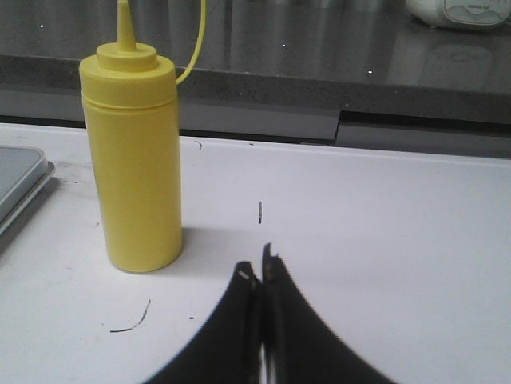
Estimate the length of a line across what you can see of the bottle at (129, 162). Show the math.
Physical size ≈ 17.5 cm
Edge pixels: (118, 268), (142, 43)
Size in the image = sqrt((142 - 118)^2 + (268 - 43)^2) = 226 px
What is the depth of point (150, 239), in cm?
30.6
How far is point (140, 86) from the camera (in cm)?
24.4
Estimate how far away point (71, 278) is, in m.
0.31
